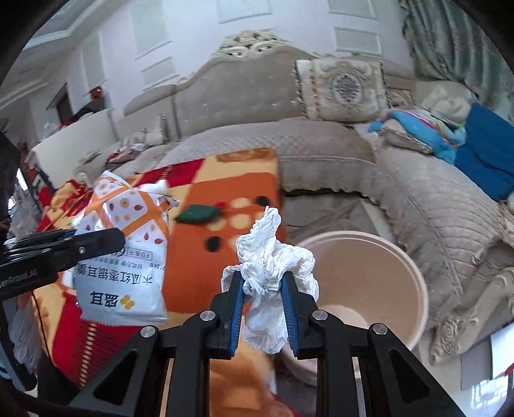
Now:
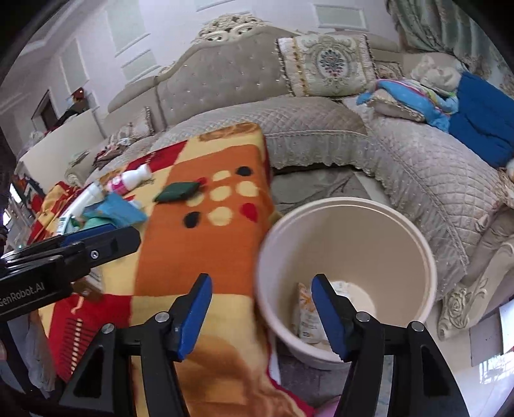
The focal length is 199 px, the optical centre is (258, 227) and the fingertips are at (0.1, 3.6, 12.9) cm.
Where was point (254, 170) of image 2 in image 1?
[271, 201]
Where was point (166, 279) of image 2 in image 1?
[188, 298]
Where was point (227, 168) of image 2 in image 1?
[246, 196]
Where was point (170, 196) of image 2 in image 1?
[190, 217]
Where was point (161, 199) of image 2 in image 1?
[181, 219]
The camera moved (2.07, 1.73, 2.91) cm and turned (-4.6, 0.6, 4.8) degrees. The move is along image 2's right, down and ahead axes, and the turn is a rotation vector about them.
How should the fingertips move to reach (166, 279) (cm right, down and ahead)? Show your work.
Match in image 1: (188, 298)
Lens distortion: too large to triangulate
Depth ≈ 19.7 cm
Right of the camera ≈ -10.2 cm
Down from the camera ≈ 5.7 cm
Offset = (right, down, depth) − fingertips = (-10.2, 5.7, 19.7) − (0.1, 3.6, 12.9) = (-10.3, 2.1, 6.8) cm
Between the fingers? no
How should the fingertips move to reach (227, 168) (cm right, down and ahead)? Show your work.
Match in image 1: (246, 196)
Lens distortion: too large to triangulate
Depth ≈ 33.6 cm
Right of the camera ≈ -5.6 cm
Down from the camera ≈ -10.5 cm
Offset = (right, down, depth) − fingertips = (-5.6, -10.5, 33.6) − (0.1, 3.6, 12.9) = (-5.7, -14.1, 20.7) cm
Between the fingers? no
